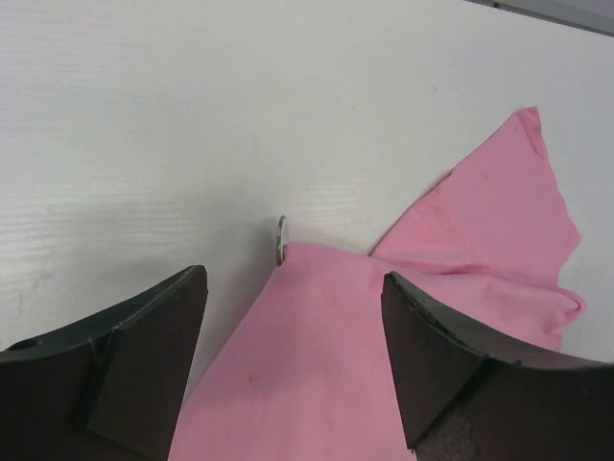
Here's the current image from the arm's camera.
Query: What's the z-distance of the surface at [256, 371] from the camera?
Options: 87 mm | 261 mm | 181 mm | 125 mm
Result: 261 mm
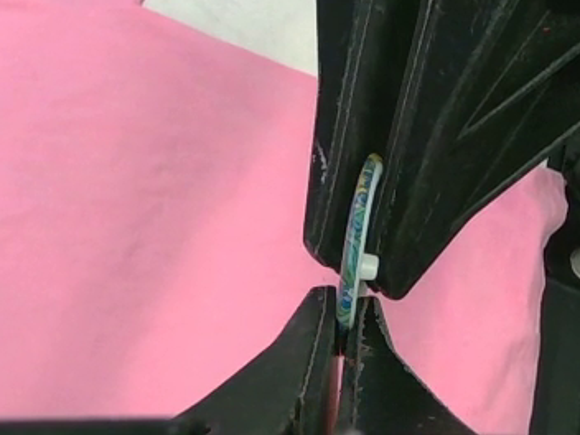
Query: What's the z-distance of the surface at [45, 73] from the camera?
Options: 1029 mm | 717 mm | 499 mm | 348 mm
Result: 499 mm
